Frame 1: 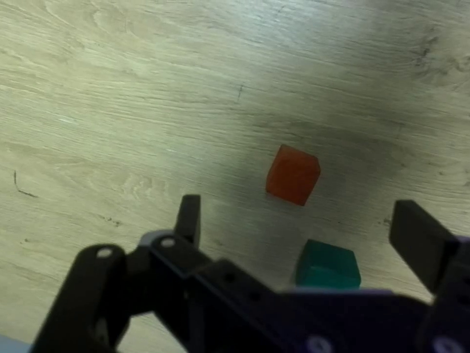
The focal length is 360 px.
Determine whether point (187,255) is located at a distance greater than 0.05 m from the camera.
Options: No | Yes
Yes
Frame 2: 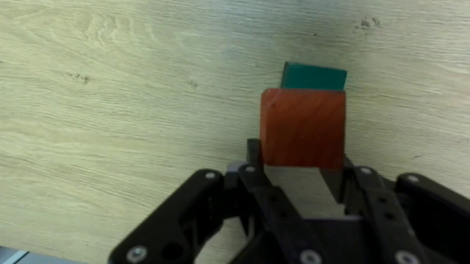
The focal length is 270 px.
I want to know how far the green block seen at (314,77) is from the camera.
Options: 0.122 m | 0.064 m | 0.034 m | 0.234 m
0.234 m
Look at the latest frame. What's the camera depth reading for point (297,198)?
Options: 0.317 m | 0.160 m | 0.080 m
0.317 m
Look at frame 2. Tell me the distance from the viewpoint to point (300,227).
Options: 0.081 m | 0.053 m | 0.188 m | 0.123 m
0.081 m
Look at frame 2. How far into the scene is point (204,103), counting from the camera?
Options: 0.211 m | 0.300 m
0.300 m
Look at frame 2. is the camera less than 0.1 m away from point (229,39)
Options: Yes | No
No
